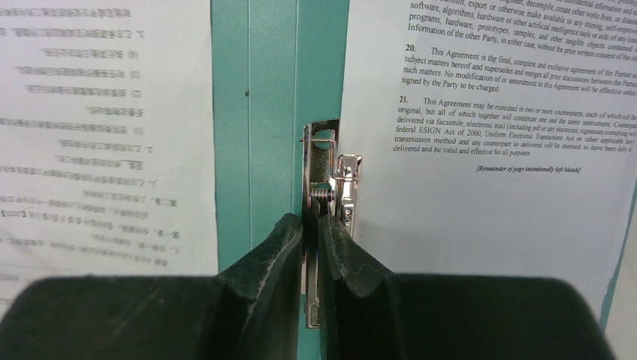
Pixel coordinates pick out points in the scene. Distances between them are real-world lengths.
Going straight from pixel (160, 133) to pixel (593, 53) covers 21.1 centimetres.
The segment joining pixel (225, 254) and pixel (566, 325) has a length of 15.0 centimetres.
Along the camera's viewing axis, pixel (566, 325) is 3.1 centimetres out.
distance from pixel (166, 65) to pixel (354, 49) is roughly 8.6 centimetres
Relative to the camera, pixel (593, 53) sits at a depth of 15.5 centimetres.
